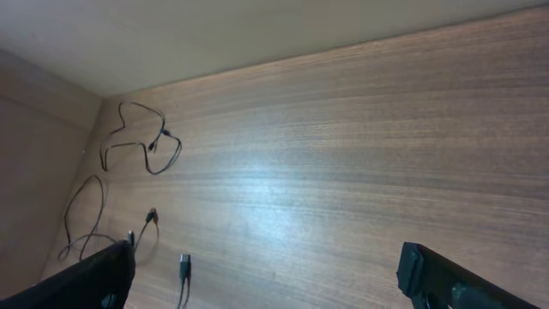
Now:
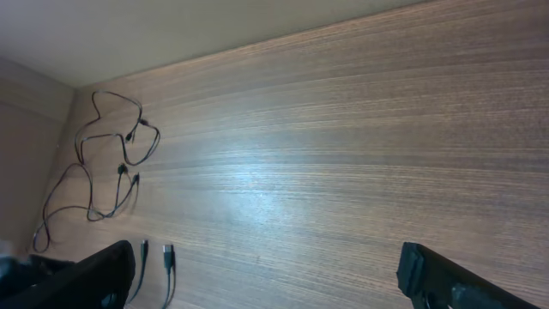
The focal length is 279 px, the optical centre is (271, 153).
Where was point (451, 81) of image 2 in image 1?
[476, 105]
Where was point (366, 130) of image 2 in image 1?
[387, 151]
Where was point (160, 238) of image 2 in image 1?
[177, 247]
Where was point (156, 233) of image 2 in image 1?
[173, 243]
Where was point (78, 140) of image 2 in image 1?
[103, 147]
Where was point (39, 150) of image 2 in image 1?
[66, 155]
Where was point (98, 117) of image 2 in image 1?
[122, 126]
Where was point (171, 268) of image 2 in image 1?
[186, 278]
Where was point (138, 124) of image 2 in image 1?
[161, 135]
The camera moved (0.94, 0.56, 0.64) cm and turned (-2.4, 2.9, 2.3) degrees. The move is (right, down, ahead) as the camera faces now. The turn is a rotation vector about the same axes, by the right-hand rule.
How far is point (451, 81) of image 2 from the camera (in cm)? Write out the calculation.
Match in image 1: (476, 105)
Lens distortion: small
Corrected for the turn = (476, 105) rotated by (2.4, -2.9, -2.3) degrees = (454, 87)
Parallax in y = 87 - 81 = 6 px, too small to triangulate
Depth by eye: about 34.1 cm
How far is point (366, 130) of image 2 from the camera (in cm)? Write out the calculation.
Match in image 1: (387, 151)
Lens distortion: small
Corrected for the turn = (387, 151) rotated by (2.4, -2.9, -2.3) degrees = (371, 135)
Parallax in x = 371 - 366 = 5 px, too small to triangulate
Depth by eye: about 37.7 cm
